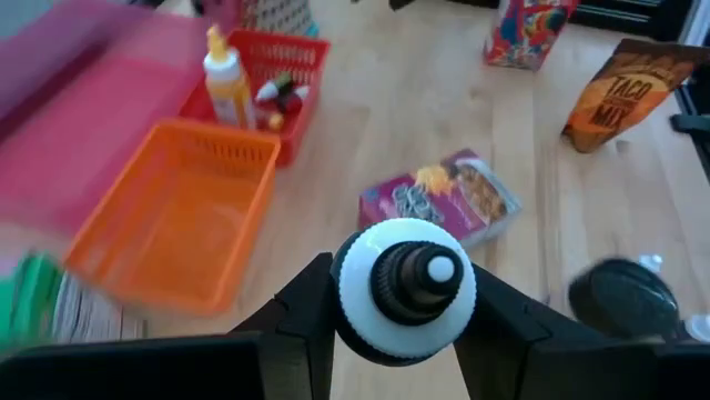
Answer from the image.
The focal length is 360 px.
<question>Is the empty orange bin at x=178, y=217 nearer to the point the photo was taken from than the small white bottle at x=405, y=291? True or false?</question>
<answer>false</answer>
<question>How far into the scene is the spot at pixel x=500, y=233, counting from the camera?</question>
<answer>around 33.1 centimetres</answer>
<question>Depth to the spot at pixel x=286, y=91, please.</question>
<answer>around 41.0 centimetres</answer>
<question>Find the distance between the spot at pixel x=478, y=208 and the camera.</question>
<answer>around 29.3 centimetres</answer>
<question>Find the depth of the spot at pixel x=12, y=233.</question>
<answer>around 30.5 centimetres</answer>
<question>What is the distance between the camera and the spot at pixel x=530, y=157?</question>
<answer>around 38.7 centimetres</answer>
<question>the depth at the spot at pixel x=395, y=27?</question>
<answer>around 51.5 centimetres</answer>
